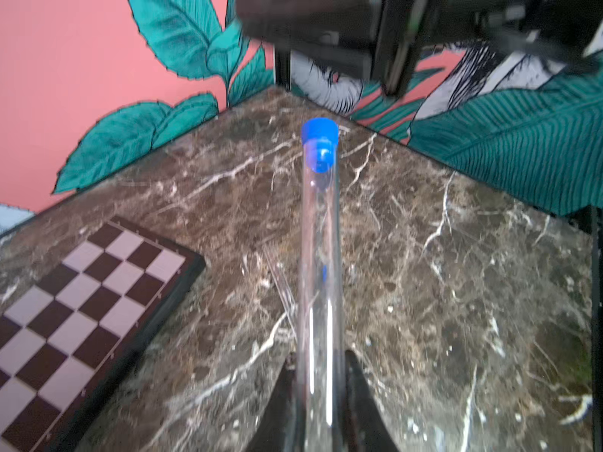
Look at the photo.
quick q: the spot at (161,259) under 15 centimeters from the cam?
no
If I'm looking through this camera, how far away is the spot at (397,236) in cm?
Roughly 39.8 centimeters.
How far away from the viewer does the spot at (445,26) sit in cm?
It's about 12.6 centimeters away.
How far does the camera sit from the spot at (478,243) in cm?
The depth is 39.4 centimeters.
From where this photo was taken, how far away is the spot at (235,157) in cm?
I'd estimate 48.7 centimeters.
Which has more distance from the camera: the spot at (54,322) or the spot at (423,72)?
The spot at (423,72), it's more distant.
